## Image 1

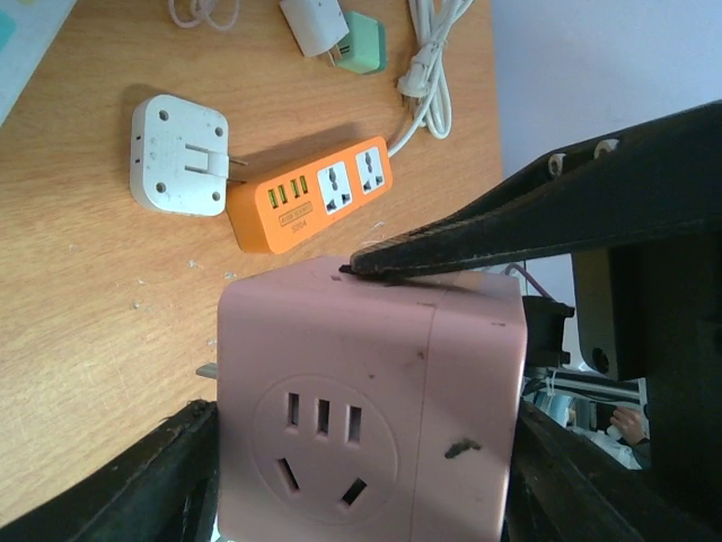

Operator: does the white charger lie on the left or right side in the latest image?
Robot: left
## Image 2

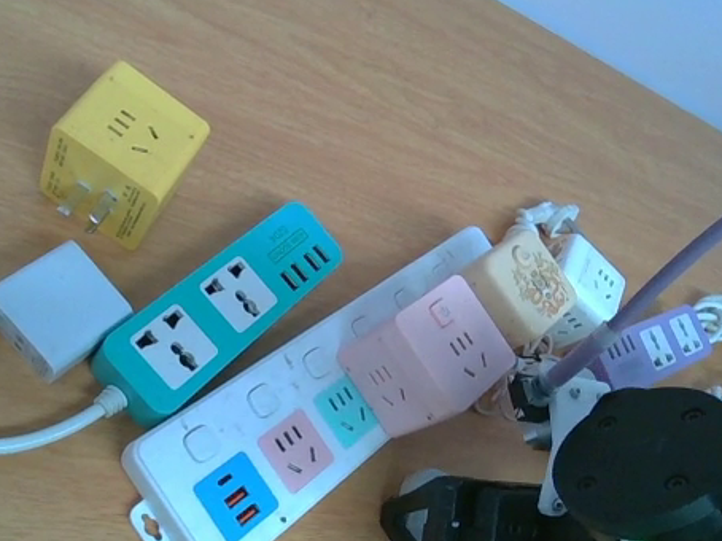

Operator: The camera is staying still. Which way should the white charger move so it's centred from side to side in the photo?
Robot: right
